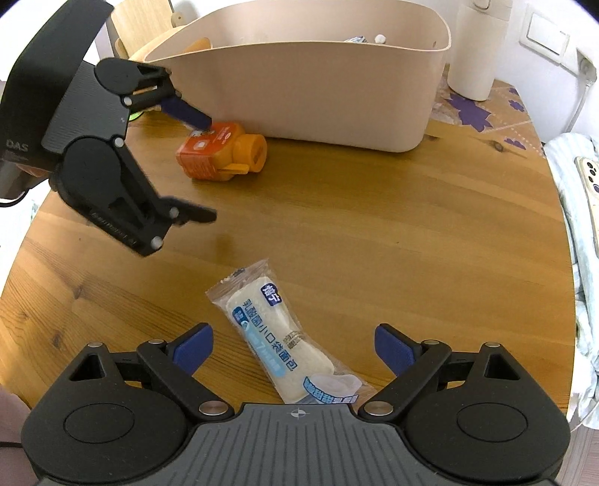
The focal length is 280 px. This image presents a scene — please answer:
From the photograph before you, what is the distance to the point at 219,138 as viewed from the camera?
22.8cm

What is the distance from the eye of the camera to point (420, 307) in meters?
0.177

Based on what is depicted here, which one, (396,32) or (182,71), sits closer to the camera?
(182,71)

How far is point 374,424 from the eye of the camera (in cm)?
5.0

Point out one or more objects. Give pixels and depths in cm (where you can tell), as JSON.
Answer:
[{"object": "patterned mat", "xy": [483, 111], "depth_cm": 25.4}, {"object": "bottle", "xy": [221, 151], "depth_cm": 22.1}, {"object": "clear-wrapped bread packet", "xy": [284, 340]}, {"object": "white cylinder", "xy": [477, 49]}, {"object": "container", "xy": [310, 82], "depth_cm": 17.9}]

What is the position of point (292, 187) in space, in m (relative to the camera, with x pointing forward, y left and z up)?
(0.241, 0.004, 0.062)

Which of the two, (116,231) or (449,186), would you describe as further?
(449,186)

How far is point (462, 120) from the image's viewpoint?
251mm

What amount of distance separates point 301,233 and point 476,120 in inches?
10.20

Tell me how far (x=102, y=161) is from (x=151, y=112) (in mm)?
366

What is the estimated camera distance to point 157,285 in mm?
221

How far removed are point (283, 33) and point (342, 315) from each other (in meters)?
0.368

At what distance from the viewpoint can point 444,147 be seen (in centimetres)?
23.6

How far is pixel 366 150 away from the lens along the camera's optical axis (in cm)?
24.8

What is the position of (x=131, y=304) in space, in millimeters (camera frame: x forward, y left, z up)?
(217, 152, -44)

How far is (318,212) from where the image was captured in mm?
225

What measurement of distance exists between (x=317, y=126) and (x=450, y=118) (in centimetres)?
17.1

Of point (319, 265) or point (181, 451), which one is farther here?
point (319, 265)
